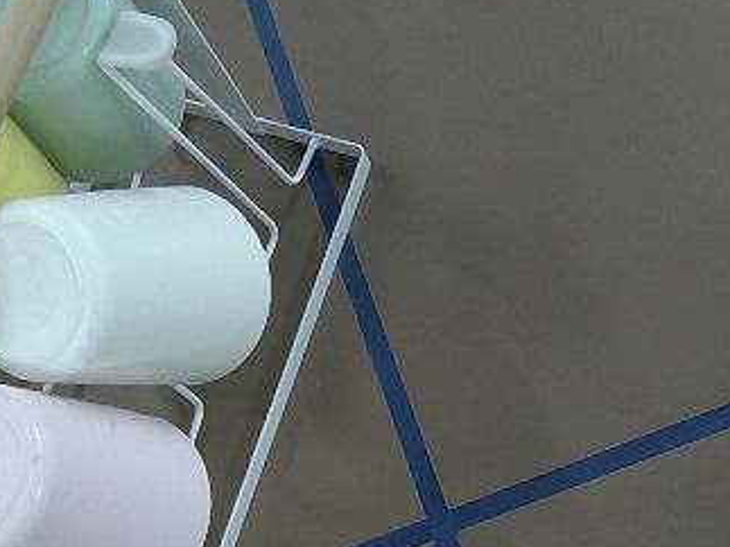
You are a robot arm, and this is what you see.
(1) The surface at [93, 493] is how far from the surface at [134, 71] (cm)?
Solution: 14.3 centimeters
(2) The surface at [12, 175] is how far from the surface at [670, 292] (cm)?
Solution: 26.7 centimeters
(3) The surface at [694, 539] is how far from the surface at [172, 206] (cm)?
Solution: 24.5 centimeters
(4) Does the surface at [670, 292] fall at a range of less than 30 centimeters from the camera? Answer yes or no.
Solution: no
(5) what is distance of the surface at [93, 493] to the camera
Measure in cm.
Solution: 32.8 centimeters
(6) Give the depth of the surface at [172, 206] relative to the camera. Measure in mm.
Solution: 377 millimeters
